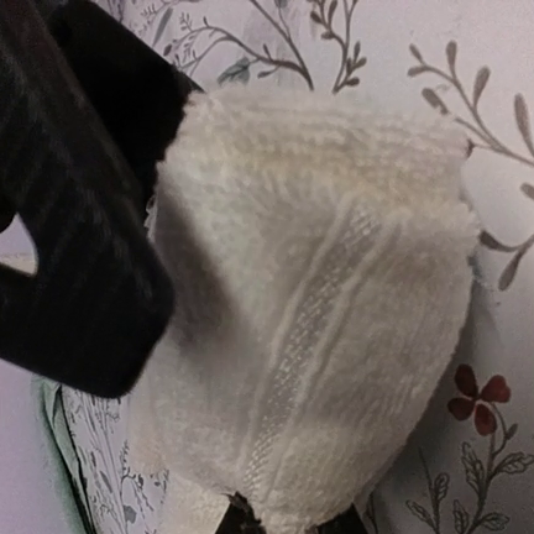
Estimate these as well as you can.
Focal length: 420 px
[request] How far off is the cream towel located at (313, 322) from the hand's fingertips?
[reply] 0.056 metres away.
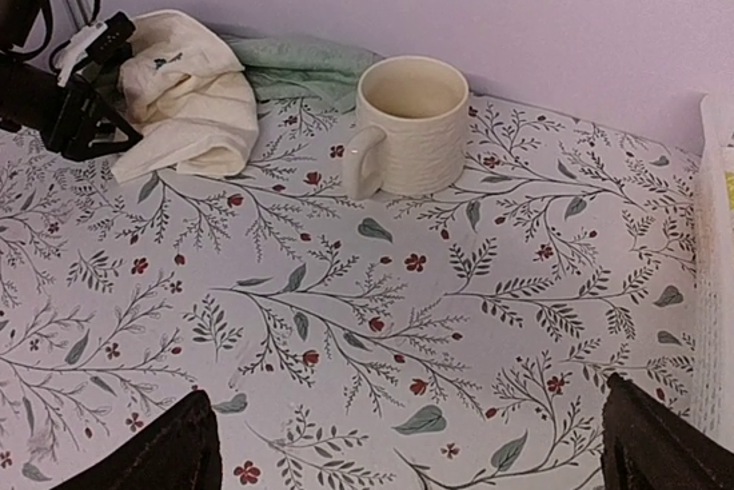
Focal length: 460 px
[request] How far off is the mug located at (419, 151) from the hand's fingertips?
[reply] 0.273 metres away.
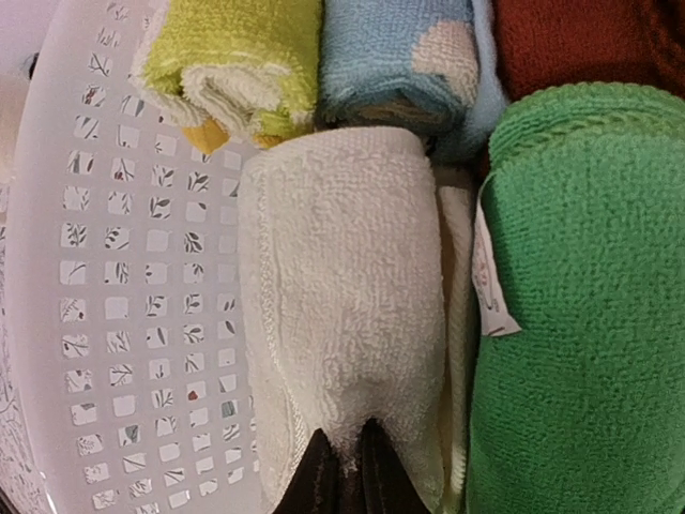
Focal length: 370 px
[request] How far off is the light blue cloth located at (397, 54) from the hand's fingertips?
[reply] 0.102 metres away.
